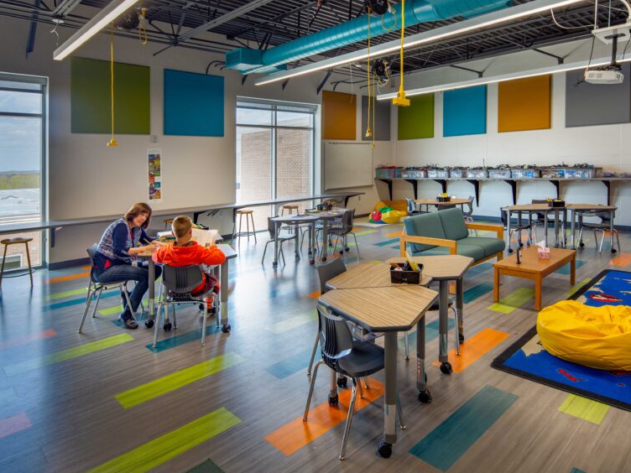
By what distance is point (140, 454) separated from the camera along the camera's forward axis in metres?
2.77

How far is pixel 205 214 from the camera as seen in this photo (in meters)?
9.75

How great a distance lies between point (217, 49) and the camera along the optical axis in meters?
9.28

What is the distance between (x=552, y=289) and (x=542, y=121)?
6.54 metres

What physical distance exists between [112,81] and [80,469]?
6.92 m

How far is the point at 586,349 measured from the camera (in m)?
3.48

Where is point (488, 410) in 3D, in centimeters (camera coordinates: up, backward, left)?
(-114, -302, -114)

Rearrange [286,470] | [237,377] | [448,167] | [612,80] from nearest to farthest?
[286,470], [237,377], [612,80], [448,167]

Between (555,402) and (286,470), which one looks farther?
(555,402)

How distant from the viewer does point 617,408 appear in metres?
2.96

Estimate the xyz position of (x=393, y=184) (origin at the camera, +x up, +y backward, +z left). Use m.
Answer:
(1.60, -13.99, -2.41)

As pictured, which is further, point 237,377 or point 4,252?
point 4,252

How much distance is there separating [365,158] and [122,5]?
923cm

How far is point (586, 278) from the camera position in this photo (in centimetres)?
603

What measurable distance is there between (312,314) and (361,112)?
920cm

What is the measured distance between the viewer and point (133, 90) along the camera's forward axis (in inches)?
327

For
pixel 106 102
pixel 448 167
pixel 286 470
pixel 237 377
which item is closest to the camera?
pixel 286 470

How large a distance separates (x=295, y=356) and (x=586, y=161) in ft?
29.8

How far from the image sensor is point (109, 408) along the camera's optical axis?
10.8ft

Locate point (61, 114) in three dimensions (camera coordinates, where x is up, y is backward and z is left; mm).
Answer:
(1926, -7555, 3963)

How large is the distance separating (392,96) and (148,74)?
5493 millimetres

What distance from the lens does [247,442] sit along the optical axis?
282 cm

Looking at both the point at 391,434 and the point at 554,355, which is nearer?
the point at 391,434
